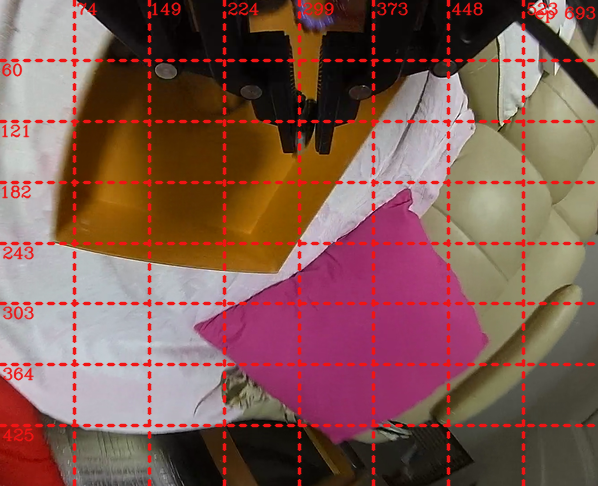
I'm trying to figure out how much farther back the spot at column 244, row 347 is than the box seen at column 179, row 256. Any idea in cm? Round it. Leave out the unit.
18
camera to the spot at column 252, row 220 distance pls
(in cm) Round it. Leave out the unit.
28
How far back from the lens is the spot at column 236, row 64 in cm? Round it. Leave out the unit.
6
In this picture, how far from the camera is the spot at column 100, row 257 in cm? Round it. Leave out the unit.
22
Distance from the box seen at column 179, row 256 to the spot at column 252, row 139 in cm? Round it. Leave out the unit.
11
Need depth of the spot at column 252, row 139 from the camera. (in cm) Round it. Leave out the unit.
22
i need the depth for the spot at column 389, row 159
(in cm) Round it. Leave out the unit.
33
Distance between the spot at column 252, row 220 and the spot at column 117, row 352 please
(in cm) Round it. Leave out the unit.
31
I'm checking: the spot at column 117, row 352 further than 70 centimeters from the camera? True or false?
false
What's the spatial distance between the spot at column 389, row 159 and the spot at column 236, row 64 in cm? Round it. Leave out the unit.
31
